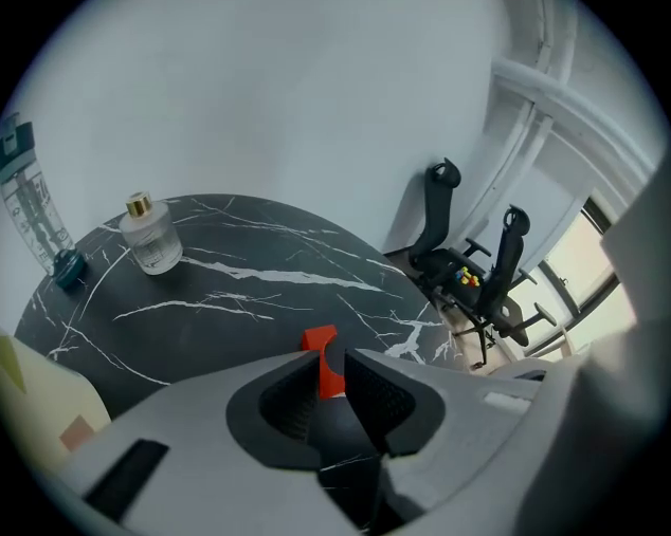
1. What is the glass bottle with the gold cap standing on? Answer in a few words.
A black marble-patterned table
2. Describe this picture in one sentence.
A gripper reaches over a dark, white-veined table holding an orange-red object, a small glass bottle and a clear drinking bottle, with black office chairs by a window in the background.
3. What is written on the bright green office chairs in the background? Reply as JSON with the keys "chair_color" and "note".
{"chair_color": "black", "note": "The office chairs are black, not bright green, and no writing can be made out on them."}
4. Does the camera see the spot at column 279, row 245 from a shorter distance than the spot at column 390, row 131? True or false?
True.
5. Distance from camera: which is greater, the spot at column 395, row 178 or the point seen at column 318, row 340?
The spot at column 395, row 178 is farther.
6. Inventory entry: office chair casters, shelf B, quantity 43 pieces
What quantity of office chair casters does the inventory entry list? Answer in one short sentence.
The entry lists 43 pieces.
